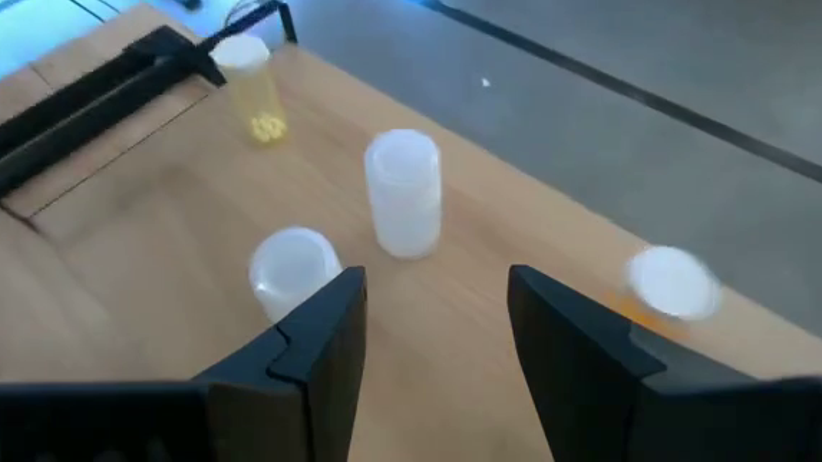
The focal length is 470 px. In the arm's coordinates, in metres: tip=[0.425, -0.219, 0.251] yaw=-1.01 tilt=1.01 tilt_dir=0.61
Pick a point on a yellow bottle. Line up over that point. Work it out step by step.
Yellow bottle: pixel (240, 53)
Going straight down, the gripper lands at: (444, 401)
Gap right in the image ≈ -0.094 m
Gap up in the image ≈ 0.149 m
Image right, in the arm's axes = (cos(yaw), sin(yaw)) = (cos(-1.01), sin(-1.01)) = (0.532, -0.847)
Image up, in the arm's axes = (-sin(yaw), cos(yaw)) = (0.847, 0.532)
Move = gap right * image right + gap up * image up = -0.094 * (0.532, -0.847) + 0.149 * (0.847, 0.532) = (0.076, 0.159) m
Goal = tip + move = (0.425, -0.219) + (0.076, 0.159) = (0.501, -0.060) m
Distance to move = sqrt(0.076^2 + 0.159^2) = 0.176 m
Already lined up (within 0.02 m)? 0.176 >= 0.02, so no
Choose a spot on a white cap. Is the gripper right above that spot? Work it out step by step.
White cap: pixel (673, 283)
Going straight down, the gripper lands at: (444, 401)
Gap right in the image ≈ 0.078 m
Gap up in the image ≈ 0.021 m
Image right, in the arm's axes = (cos(yaw), sin(yaw)) = (cos(-1.01), sin(-1.01)) = (0.532, -0.847)
Image up, in the arm's axes = (-sin(yaw), cos(yaw)) = (0.847, 0.532)
Move = gap right * image right + gap up * image up = 0.078 * (0.532, -0.847) + 0.021 * (0.847, 0.532) = (0.059, -0.055) m
Goal = tip + move = (0.425, -0.219) + (0.059, -0.055) = (0.484, -0.274) m
Distance to move = sqrt(0.059^2 + (-0.055)^2) = 0.081 m
Lined up (within 0.02 m)? 0.081 >= 0.02, so no
